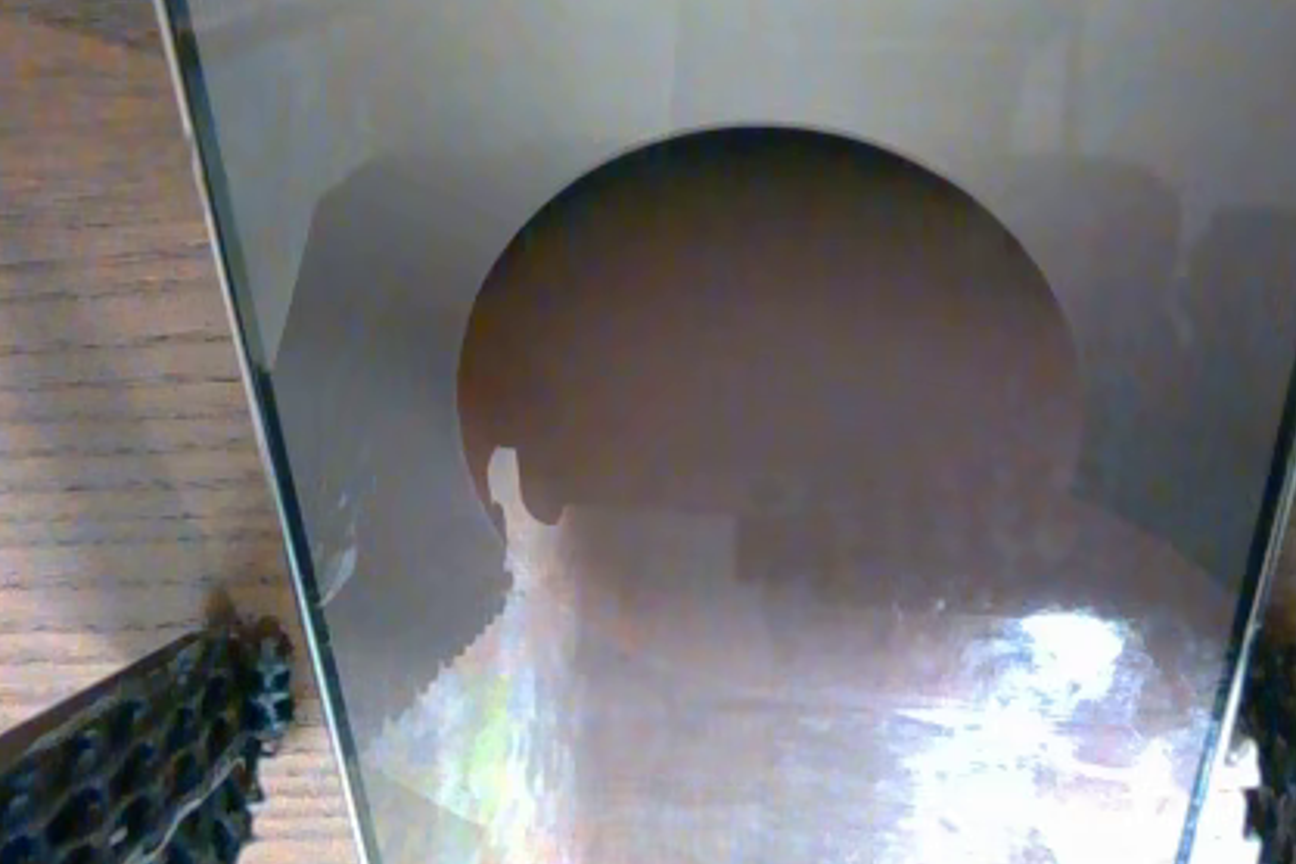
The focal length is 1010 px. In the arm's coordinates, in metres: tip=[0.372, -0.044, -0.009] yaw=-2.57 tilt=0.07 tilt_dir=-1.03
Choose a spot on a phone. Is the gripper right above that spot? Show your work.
Phone: pixel (784, 116)
Going straight down, the gripper lands at: (771, 697)
Gap right in the picture ≈ 0.000 m
Gap up in the picture ≈ 0.056 m
Picture right, in the arm's axes = (cos(yaw), sin(yaw)) = (cos(-2.57), sin(-2.57)) = (-0.841, -0.541)
Picture up, in the arm's axes = (-sin(yaw), cos(yaw)) = (0.541, -0.841)
Move = gap right × picture right + gap up × picture up = 0.000 × (-0.841, -0.541) + 0.056 × (0.541, -0.841) = (0.030, -0.047) m
New position = tip + move = (0.372, -0.044) + (0.030, -0.047) = (0.402, -0.091) m
Length of the move = √(0.030² + (-0.047)²) = 0.056 m
Lined up (within 0.02 m)? 0.056 ≥ 0.02, so no
